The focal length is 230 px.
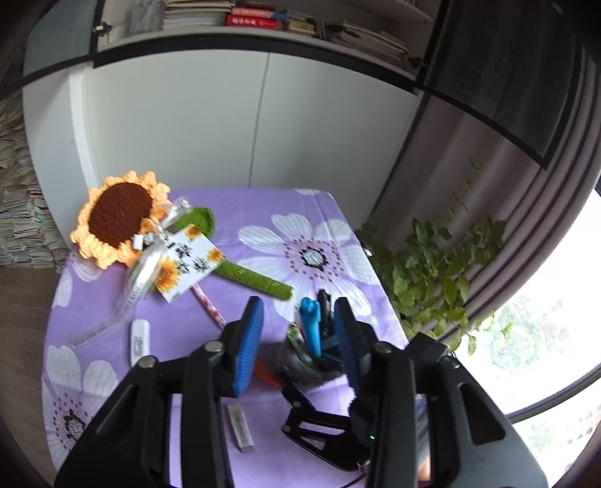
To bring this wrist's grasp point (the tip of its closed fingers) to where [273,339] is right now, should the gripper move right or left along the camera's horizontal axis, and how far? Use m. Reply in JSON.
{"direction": "left", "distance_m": 0.038}

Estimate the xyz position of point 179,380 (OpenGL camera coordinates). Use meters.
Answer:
(-0.044, -0.048, -0.064)

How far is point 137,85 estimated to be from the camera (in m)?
0.37

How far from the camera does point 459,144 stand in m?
0.57

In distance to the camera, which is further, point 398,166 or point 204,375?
point 398,166

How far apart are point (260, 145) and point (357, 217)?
551mm

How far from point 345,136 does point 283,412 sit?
0.74 m

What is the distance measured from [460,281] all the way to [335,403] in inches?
20.82

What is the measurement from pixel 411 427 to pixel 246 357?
0.07 m

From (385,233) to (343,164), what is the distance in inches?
15.15

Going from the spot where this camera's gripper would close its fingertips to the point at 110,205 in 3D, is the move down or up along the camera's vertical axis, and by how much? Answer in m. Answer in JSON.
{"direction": "up", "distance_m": 0.099}

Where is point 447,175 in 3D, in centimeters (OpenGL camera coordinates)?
(49.1, 23.7, -64.2)

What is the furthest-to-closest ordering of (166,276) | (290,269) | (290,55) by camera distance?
1. (290,55)
2. (290,269)
3. (166,276)

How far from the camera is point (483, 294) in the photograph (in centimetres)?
54.1

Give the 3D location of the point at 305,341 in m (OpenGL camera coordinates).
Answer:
(0.003, -0.082, -0.186)

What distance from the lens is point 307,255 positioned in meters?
0.40

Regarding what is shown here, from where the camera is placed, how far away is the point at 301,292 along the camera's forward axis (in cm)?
35.0

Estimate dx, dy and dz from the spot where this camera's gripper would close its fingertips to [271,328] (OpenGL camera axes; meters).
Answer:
(-0.040, -0.077, -0.166)

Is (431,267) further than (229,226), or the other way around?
(431,267)

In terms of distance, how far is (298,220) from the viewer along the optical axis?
0.47 m

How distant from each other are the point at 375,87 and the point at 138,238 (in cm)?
73.4

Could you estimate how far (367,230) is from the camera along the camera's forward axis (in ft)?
2.40

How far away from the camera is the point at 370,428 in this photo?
9.2cm

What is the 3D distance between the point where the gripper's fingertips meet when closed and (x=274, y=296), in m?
0.21

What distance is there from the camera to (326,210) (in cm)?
50.9

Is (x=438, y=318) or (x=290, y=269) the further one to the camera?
(x=438, y=318)

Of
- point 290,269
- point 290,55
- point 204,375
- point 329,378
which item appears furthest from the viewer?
point 290,55
